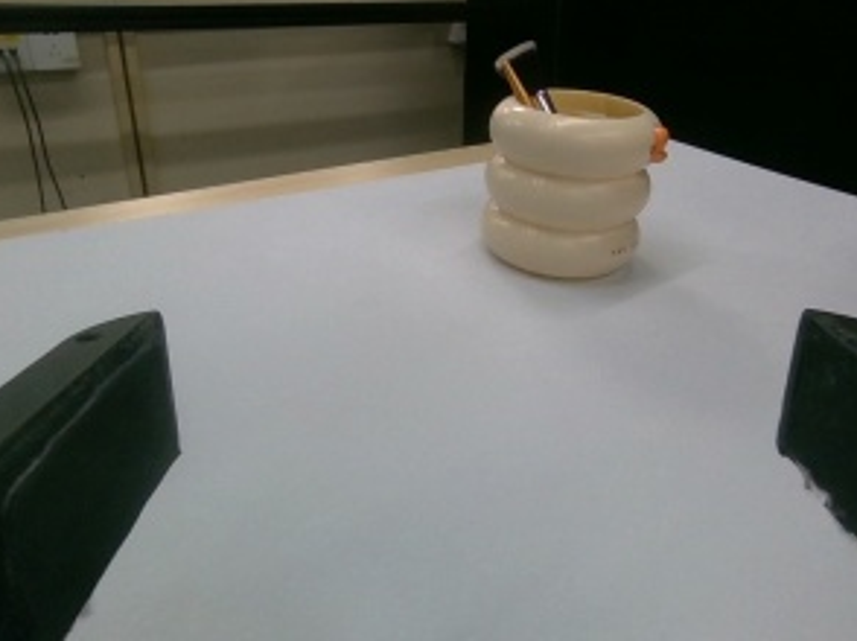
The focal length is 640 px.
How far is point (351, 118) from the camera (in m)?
1.814
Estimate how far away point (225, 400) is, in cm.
27.8
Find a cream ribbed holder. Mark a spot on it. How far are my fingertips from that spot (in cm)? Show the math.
Where the fingertips would meet: pixel (465, 334), depth ≈ 11.4 cm
Cream ribbed holder: pixel (566, 182), depth ≈ 36.3 cm
Ahead = object depth − fingertip depth = 36.3 − 11.4 = 24.9 cm
Right of the fingertips ≈ 8.0 cm
Down from the fingertips ≈ -7.1 cm
Distance = √(ahead² + right² + down²) = √(24.9² + 8.0² + (-7.1)²) = 27.1 cm
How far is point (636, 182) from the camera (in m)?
0.370
